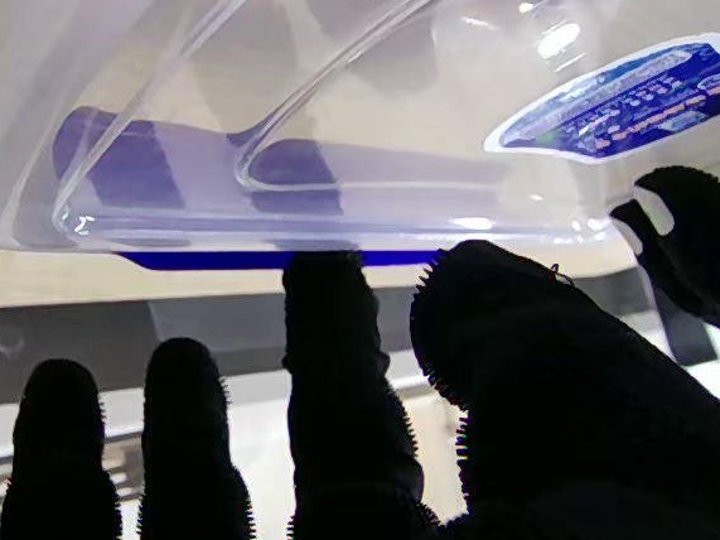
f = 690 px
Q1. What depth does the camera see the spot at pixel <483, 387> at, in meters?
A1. 0.082m.

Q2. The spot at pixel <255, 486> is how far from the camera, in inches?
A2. About 20.6in from the camera.

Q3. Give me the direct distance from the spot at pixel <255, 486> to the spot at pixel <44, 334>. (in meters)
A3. About 0.196m apart.

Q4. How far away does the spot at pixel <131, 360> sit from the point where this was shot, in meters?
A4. It's roughly 0.471m from the lens.

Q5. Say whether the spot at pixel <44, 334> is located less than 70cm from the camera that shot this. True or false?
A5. true

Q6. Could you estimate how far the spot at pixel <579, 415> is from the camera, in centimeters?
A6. It's 7.4cm away.

